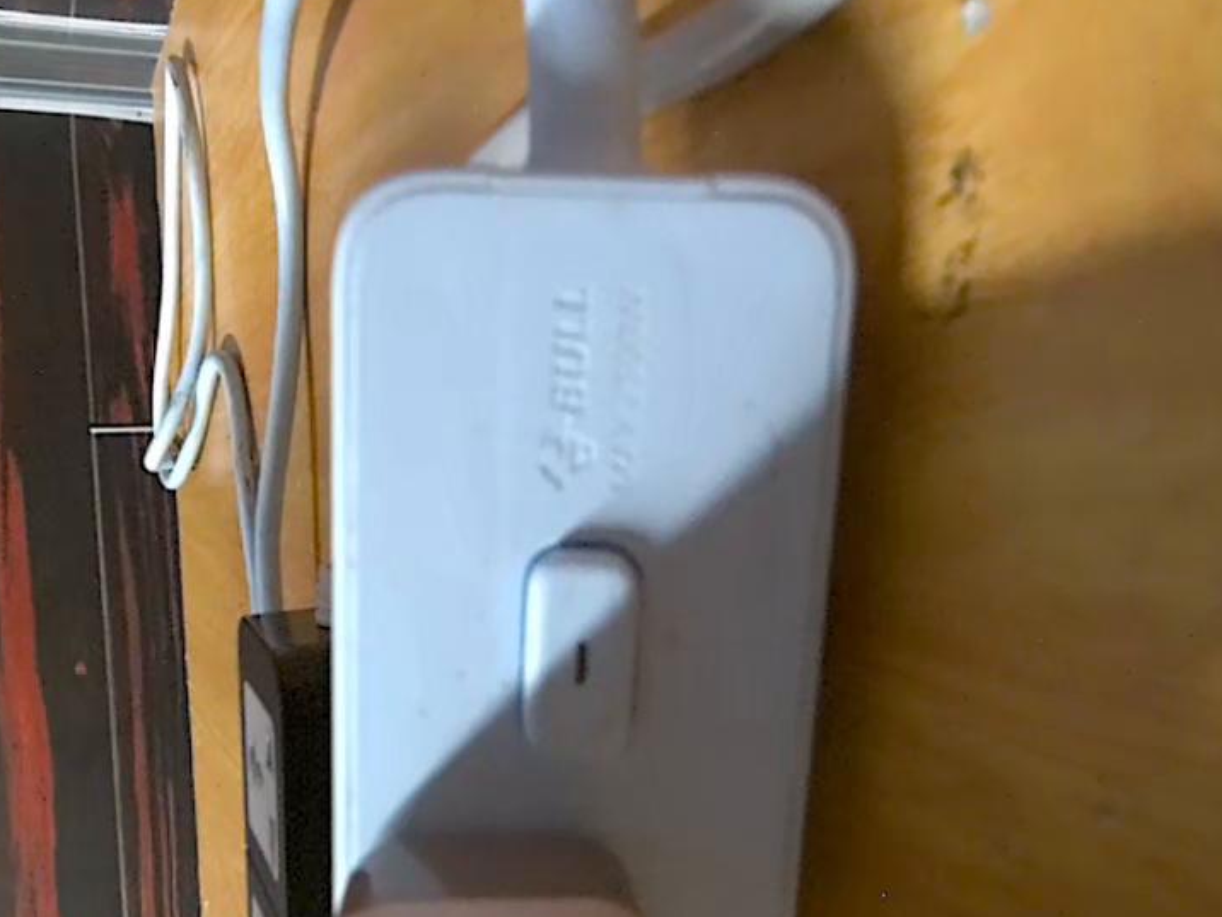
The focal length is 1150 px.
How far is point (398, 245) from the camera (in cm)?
9.0
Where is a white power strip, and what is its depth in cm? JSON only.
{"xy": [596, 335], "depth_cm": 9.1}
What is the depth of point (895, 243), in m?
0.099
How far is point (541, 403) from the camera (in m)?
0.092
